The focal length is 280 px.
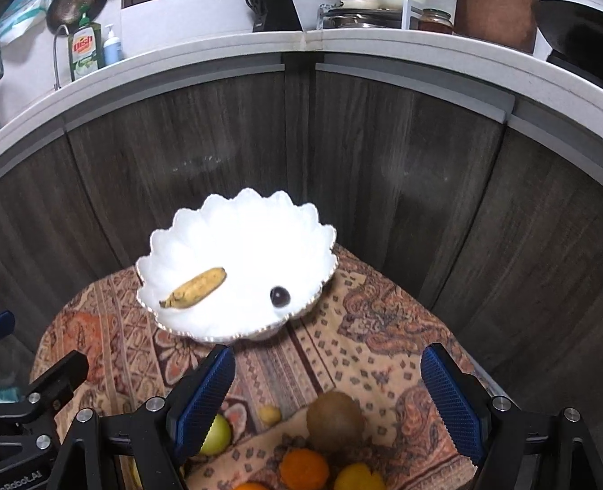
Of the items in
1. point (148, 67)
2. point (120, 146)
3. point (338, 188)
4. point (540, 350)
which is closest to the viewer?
point (540, 350)

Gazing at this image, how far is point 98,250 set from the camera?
0.44m

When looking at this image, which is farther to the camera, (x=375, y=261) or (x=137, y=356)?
(x=375, y=261)

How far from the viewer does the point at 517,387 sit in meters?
0.26

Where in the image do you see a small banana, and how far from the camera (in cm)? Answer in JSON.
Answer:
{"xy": [196, 294], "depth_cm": 35.8}

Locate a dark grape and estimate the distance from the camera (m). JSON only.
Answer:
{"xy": [280, 296], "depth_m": 0.353}

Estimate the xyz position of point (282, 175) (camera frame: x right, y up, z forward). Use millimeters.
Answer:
(-42, 150, 585)

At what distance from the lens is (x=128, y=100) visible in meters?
0.34

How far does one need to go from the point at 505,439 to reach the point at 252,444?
27.0 cm

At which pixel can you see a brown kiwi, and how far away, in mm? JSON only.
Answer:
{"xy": [335, 421], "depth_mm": 214}

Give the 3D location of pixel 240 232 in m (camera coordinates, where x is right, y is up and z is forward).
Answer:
(-0.101, 0.021, 0.452)

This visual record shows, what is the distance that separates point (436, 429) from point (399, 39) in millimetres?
446

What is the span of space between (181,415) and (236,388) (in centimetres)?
25.3

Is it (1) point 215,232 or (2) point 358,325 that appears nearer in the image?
(2) point 358,325

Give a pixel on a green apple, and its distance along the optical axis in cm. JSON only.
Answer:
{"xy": [217, 438], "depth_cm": 21.4}

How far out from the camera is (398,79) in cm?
28.8

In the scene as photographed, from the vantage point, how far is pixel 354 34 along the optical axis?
0.30m

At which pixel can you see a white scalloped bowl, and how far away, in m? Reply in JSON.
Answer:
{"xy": [162, 249], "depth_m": 0.394}

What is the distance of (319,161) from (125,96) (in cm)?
38.2

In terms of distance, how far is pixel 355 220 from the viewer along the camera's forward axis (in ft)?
1.61

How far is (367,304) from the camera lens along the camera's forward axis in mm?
359

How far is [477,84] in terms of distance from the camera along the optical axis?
0.20 metres

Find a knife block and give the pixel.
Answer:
(277,9)
